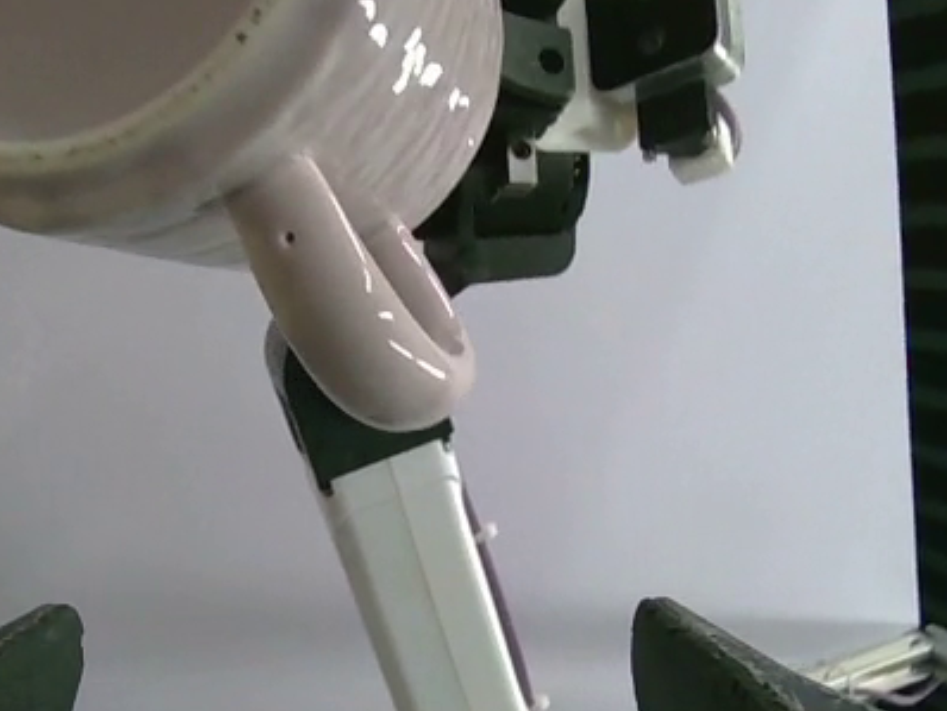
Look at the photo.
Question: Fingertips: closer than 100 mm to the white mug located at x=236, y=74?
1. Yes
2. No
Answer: 1. Yes

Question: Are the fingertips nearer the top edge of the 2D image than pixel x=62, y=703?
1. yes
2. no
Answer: 1. yes

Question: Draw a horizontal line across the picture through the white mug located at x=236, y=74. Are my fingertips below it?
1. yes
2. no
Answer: 1. yes

